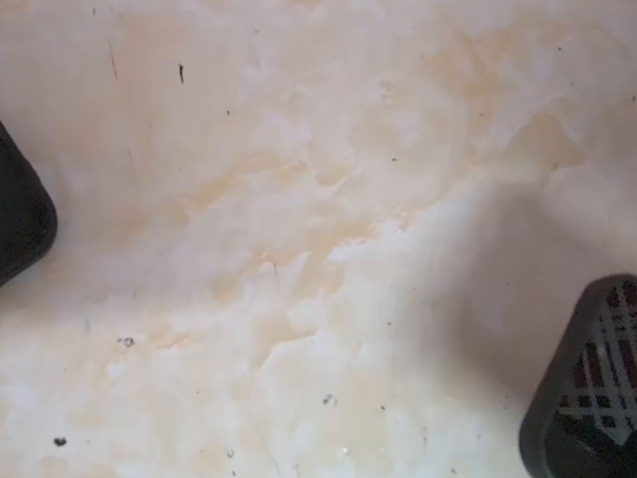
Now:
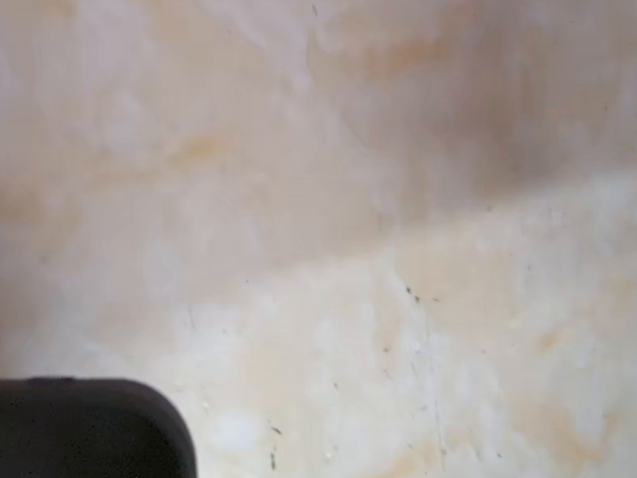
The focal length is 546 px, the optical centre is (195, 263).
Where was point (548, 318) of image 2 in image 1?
out of view
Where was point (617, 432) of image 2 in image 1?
out of view
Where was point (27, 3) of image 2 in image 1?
out of view
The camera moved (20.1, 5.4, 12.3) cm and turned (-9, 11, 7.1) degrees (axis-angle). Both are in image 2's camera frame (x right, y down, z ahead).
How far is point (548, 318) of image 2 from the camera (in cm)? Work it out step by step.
Match in image 1: out of view, so can't triangulate
Depth by eye ≈ 23.9 cm
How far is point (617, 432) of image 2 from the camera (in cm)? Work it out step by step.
Match in image 1: out of view, so can't triangulate
Depth by eye ≈ 25.8 cm
